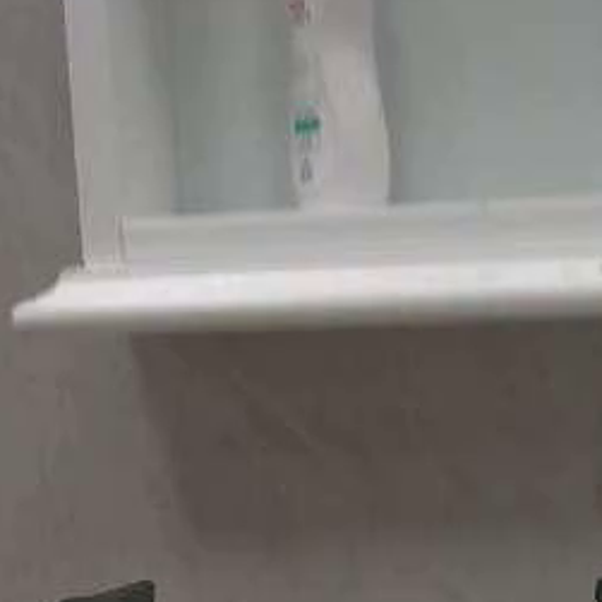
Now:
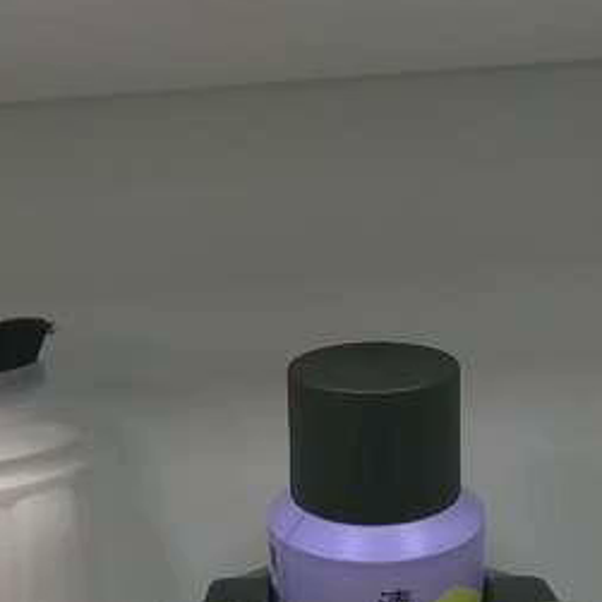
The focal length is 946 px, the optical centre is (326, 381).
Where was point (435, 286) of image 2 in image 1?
out of view
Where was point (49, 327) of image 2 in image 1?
out of view
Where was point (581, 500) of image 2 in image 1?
out of view
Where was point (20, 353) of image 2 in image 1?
out of view
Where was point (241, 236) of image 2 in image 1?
out of view
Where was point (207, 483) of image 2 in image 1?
[420, 1]
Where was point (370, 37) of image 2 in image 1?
out of view
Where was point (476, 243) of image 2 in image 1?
out of view
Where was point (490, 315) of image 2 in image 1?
out of view
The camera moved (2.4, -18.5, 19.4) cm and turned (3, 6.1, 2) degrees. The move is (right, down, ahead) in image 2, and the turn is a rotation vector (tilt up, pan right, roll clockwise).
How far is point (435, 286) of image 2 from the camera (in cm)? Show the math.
Match in image 1: out of view, so can't triangulate
Depth by eye ≈ 25.6 cm
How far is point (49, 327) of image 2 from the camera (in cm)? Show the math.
Match in image 1: out of view, so can't triangulate
Depth by eye ≈ 21.9 cm
